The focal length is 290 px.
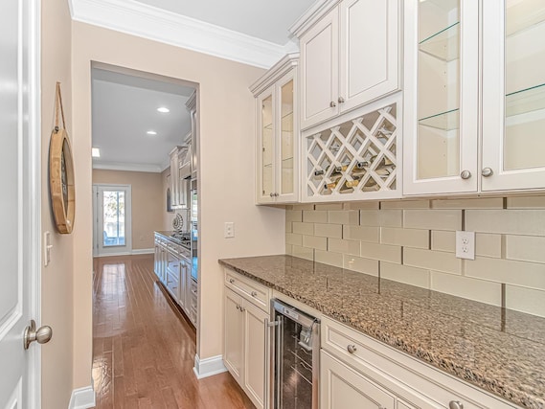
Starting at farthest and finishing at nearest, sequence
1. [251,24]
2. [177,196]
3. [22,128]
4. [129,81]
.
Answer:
[177,196], [129,81], [251,24], [22,128]

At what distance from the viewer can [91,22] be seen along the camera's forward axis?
1947mm

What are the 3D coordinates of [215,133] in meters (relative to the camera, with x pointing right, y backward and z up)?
(-0.47, -2.35, 0.58)

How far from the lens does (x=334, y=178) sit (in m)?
1.73

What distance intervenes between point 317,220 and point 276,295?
811mm

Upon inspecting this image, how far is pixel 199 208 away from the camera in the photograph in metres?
2.31

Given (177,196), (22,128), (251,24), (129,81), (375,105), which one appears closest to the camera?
(22,128)

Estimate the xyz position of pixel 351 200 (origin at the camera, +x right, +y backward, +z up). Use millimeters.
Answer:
(428, -1547, 20)

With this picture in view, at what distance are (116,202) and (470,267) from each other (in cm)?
896

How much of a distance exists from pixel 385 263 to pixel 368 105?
92 cm

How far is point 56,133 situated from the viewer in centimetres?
129

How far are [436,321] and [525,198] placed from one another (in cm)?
63

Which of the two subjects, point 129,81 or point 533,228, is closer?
point 533,228

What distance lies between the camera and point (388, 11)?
133 centimetres

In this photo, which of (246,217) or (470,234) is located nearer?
(470,234)

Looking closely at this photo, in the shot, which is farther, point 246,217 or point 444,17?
point 246,217

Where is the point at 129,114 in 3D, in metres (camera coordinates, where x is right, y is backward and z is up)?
(-2.00, -4.00, 1.26)

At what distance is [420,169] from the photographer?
1.22 metres

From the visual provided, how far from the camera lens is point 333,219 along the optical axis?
211 cm

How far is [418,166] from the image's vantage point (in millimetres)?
1225

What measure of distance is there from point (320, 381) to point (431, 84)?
54.0 inches

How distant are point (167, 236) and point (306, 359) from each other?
3889 mm

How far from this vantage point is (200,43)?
7.51 feet
